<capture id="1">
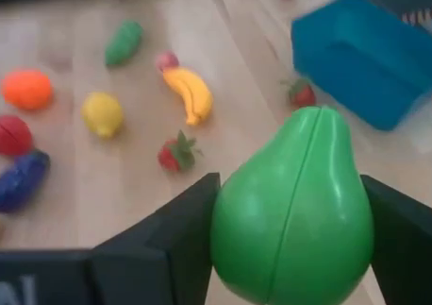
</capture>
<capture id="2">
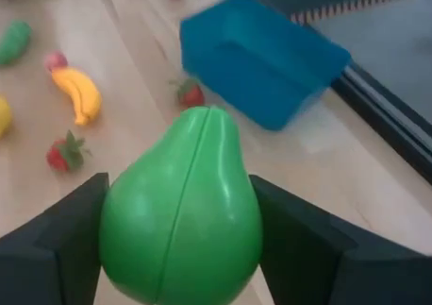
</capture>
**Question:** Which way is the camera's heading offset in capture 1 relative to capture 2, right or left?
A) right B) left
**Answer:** B

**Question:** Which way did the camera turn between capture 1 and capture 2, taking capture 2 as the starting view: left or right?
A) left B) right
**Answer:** A

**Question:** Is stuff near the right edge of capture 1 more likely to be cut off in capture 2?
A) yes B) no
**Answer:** B

